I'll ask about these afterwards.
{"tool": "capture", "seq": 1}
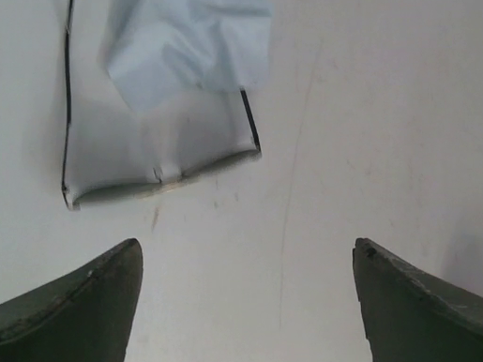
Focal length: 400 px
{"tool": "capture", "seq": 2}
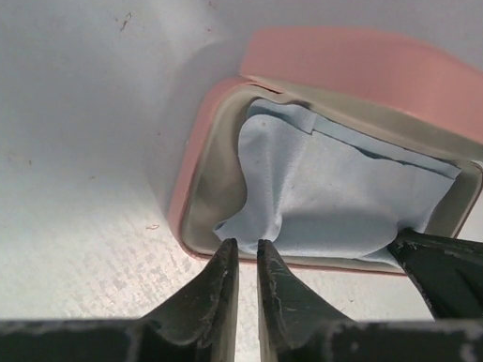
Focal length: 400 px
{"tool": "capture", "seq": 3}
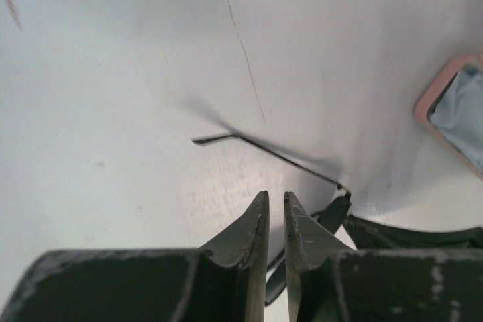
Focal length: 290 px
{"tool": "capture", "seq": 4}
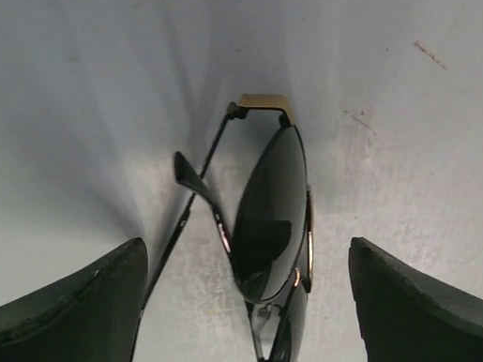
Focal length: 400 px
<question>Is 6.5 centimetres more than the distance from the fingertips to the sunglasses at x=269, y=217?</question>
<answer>yes</answer>
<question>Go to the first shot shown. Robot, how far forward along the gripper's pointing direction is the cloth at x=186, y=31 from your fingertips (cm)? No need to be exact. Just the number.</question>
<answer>20</answer>
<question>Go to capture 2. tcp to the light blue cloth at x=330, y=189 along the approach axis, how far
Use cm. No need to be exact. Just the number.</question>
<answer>4</answer>
